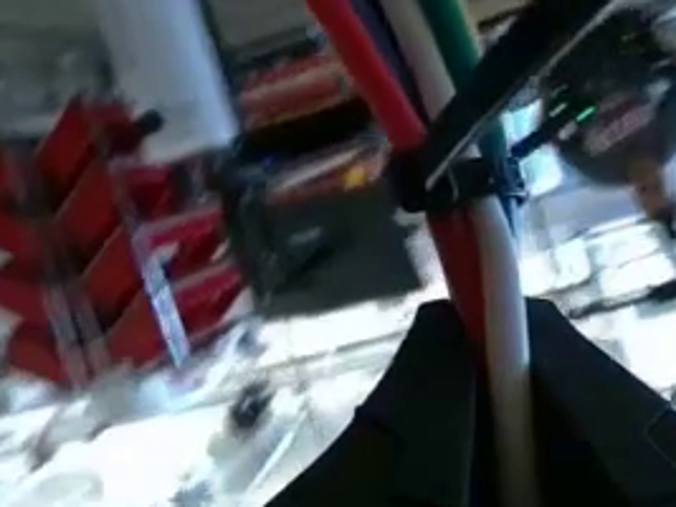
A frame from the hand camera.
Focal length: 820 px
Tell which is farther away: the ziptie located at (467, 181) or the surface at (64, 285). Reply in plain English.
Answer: Of the ziptie located at (467, 181) and the surface at (64, 285), the more distant from the viewpoint is the surface at (64, 285).
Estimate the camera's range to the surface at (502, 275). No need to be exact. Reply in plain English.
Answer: The surface at (502, 275) appears at a camera distance of 0.1 m.
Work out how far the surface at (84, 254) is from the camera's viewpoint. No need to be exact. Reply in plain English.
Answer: The estimated depth of the surface at (84, 254) from the camera is 4.3 m.
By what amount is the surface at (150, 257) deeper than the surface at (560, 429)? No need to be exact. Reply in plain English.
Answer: The depth offset of the surface at (150, 257) relative to the surface at (560, 429) is 3.9 m.
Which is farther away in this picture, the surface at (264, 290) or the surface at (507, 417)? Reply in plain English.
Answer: Comparing how far the surface at (264, 290) and the surface at (507, 417) are from the camera, the farther is the surface at (264, 290).
